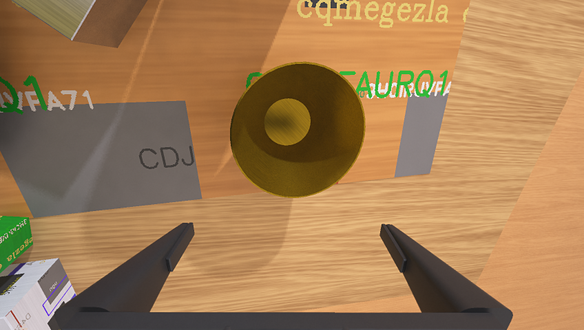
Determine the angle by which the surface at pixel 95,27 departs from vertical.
0°
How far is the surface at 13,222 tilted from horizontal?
90°
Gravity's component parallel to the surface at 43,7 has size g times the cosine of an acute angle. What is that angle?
90°
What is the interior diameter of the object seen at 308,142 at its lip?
3.8in
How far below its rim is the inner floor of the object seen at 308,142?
1.9in
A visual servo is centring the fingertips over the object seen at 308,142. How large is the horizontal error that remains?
1.7in
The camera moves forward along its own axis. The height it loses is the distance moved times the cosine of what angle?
26°
